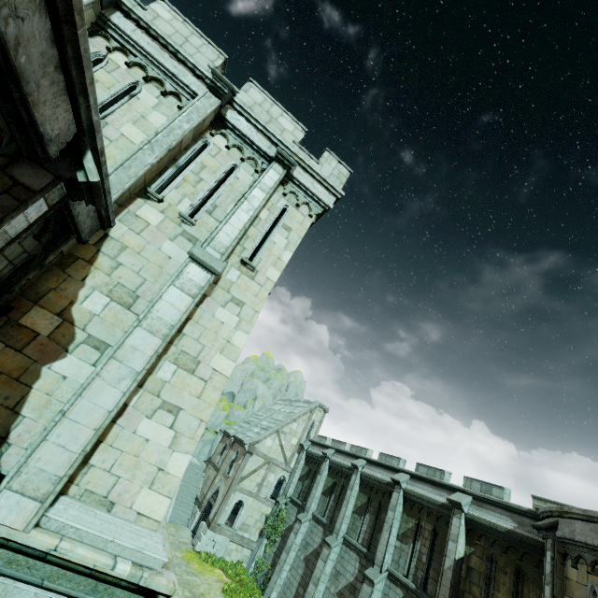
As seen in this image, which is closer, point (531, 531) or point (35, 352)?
point (35, 352)

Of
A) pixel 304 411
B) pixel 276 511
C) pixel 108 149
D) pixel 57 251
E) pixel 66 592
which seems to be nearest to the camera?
pixel 66 592

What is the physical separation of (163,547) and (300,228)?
828 cm

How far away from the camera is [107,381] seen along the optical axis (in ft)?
18.2

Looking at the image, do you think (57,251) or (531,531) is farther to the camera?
(531,531)

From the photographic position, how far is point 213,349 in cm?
716

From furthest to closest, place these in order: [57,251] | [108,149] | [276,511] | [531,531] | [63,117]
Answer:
[276,511] > [531,531] > [108,149] > [57,251] > [63,117]

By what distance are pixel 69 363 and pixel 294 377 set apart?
61833 mm

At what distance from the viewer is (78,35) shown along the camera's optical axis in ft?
10.1

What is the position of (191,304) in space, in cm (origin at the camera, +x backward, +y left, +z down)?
(-673, 243, 12)

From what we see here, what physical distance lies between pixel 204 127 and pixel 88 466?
868cm

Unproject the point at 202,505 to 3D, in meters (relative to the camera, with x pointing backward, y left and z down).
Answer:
(-25.05, 8.10, 17.26)

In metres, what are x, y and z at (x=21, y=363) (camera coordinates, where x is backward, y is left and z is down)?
(-5.42, 5.02, 1.18)

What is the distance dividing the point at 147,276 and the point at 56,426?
3.34 m

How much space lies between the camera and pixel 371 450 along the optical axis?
25.5 meters

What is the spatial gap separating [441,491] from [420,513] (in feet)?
5.20

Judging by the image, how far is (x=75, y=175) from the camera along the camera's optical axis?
13.5ft

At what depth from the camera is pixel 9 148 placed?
11.9 ft

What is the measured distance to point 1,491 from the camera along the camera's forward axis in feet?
14.7

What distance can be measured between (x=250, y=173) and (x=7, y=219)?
6489mm

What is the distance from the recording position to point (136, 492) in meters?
5.66

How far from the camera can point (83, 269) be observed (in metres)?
6.35

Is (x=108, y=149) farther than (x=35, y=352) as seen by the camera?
Yes
